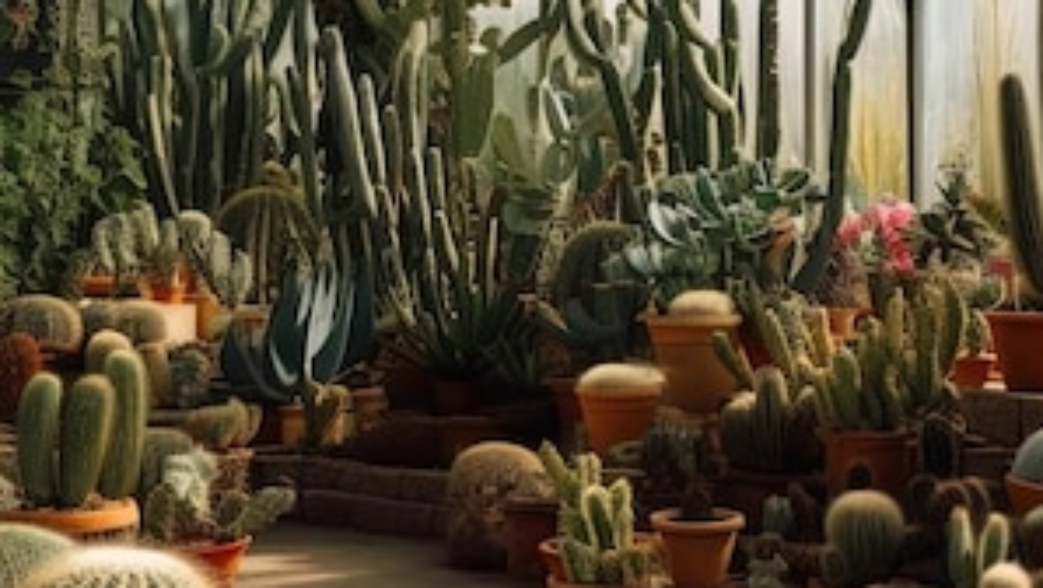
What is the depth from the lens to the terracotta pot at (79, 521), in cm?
571.9
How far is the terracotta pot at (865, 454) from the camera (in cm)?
625.4
